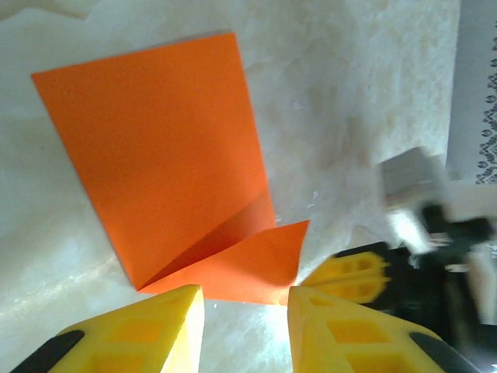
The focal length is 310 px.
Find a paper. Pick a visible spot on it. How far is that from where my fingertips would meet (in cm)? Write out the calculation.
Where the fingertips would meet: pixel (246, 300), depth ≈ 9.4 cm
Paper: pixel (167, 148), depth ≈ 14.2 cm
Ahead = object depth - fingertip depth = 14.2 - 9.4 = 4.8 cm
Right of the fingertips ≈ -3.6 cm
Down from the fingertips ≈ -5.3 cm
Straight-line distance = sqrt(ahead^2 + right^2 + down^2) = sqrt(4.8^2 + (-3.6)^2 + (-5.3)^2) = 8.0 cm
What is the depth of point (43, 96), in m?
0.10
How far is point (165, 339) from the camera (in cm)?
6.2
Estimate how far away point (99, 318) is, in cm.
7.0
